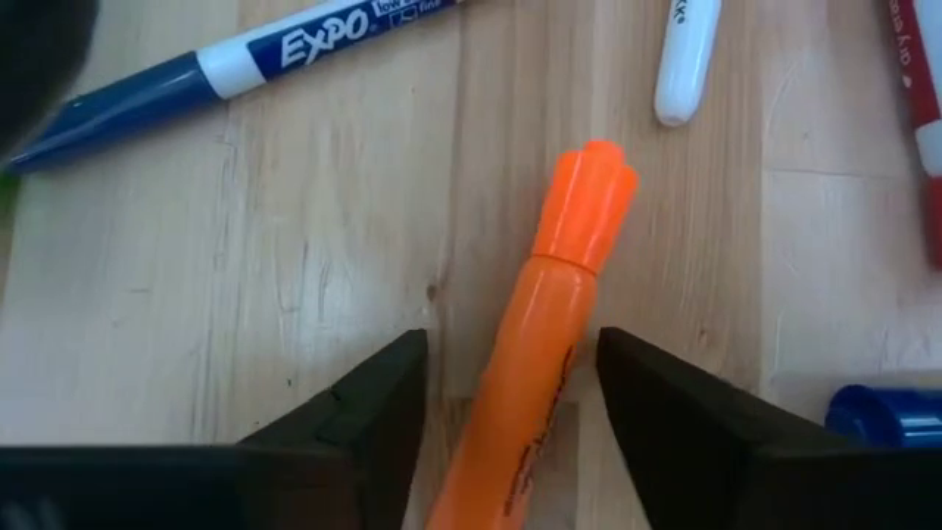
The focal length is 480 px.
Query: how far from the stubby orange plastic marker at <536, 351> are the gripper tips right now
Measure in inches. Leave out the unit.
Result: 0.7
